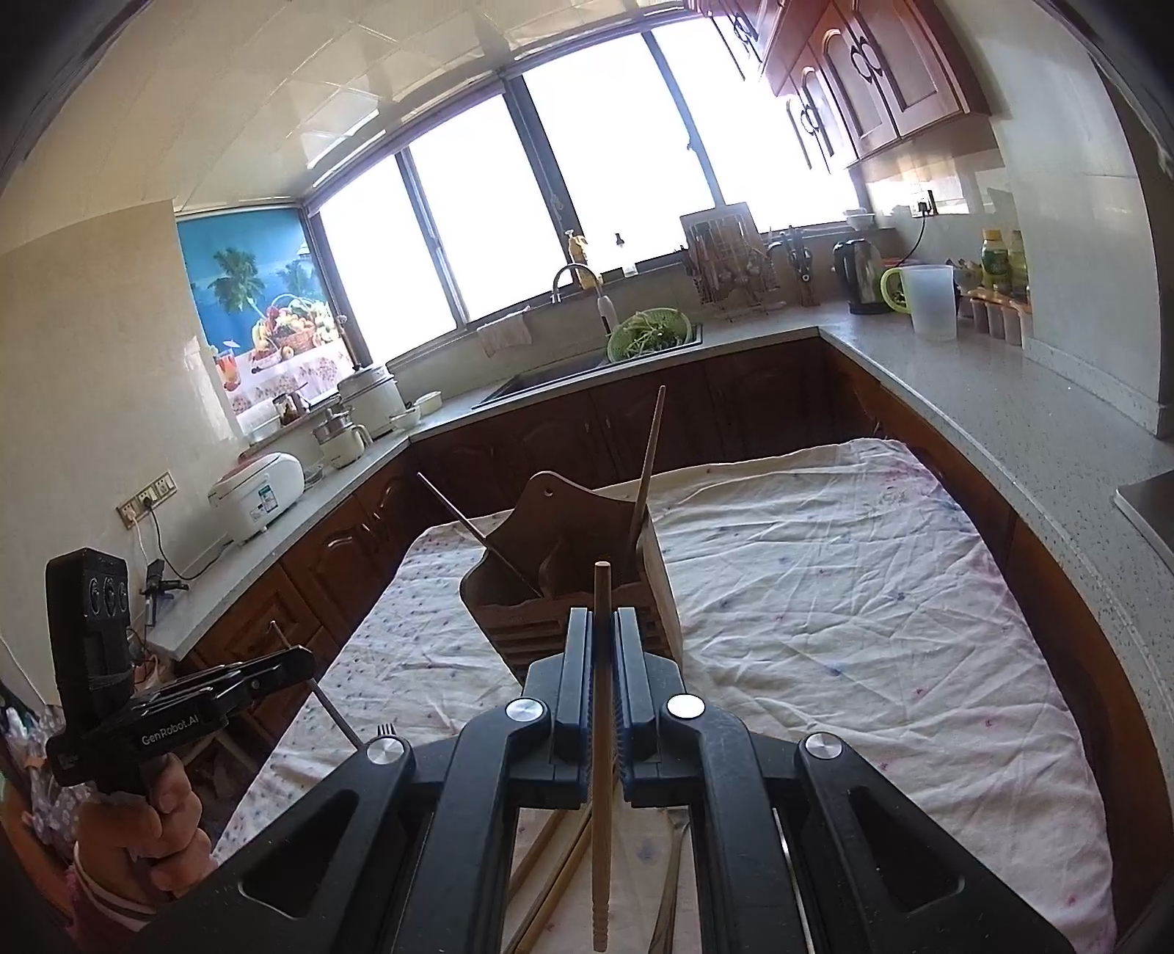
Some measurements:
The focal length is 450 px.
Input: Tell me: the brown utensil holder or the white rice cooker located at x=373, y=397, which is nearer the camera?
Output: the brown utensil holder
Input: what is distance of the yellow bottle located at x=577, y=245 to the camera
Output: about 162.5 cm
